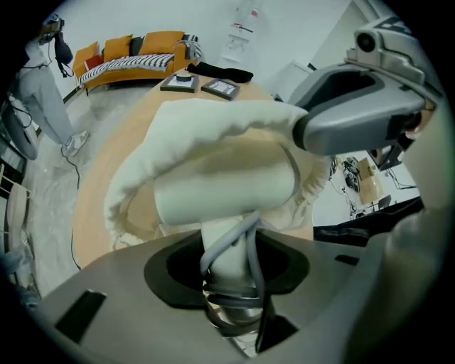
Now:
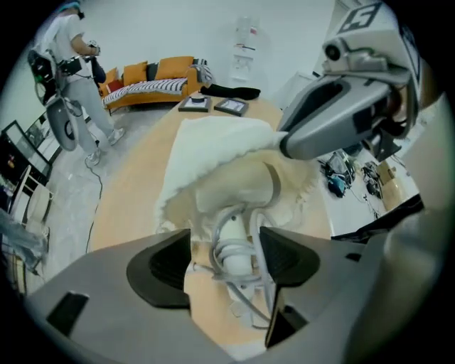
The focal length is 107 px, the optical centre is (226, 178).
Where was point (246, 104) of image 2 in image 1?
[237, 87]
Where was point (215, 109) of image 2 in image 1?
[202, 90]
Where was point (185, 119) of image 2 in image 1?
[166, 100]
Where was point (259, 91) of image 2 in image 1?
[251, 75]
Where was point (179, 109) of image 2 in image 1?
[161, 88]
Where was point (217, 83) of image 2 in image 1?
[207, 62]
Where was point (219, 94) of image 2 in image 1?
[208, 74]
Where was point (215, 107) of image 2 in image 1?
[202, 88]
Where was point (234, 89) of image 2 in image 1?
[226, 70]
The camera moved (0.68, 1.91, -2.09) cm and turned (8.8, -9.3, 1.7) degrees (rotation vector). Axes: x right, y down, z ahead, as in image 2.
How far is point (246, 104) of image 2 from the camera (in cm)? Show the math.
In image 1: (237, 87)
Lens distortion: too large to triangulate
Depth: about 42.7 cm
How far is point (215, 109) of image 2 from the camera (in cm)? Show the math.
In image 1: (202, 90)
Lens distortion: too large to triangulate
Depth: about 37.5 cm
